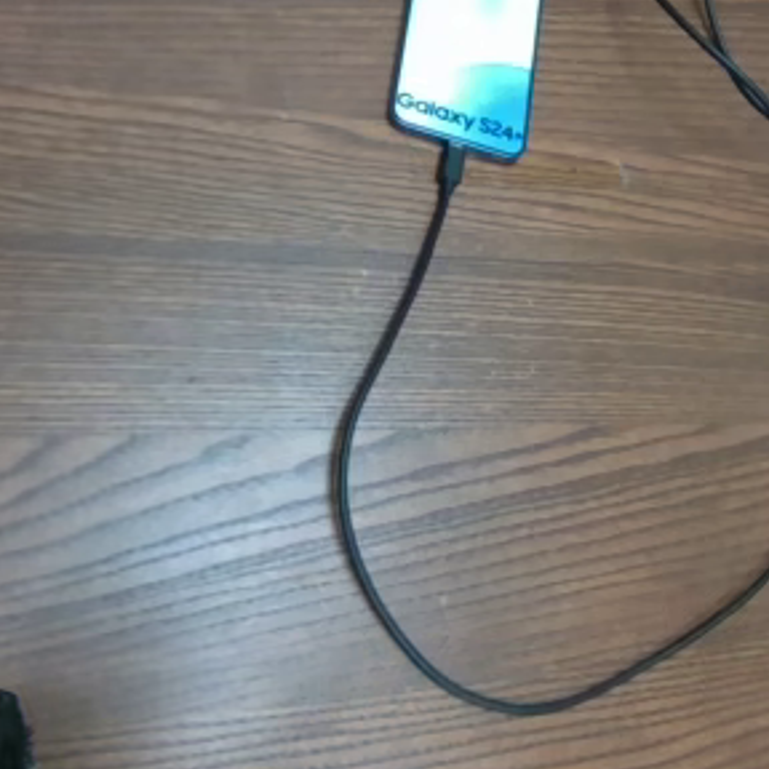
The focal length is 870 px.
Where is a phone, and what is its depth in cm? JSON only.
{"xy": [476, 1], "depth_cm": 47.3}
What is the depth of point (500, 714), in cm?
40.2
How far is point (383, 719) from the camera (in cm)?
38.4
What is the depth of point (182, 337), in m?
0.388
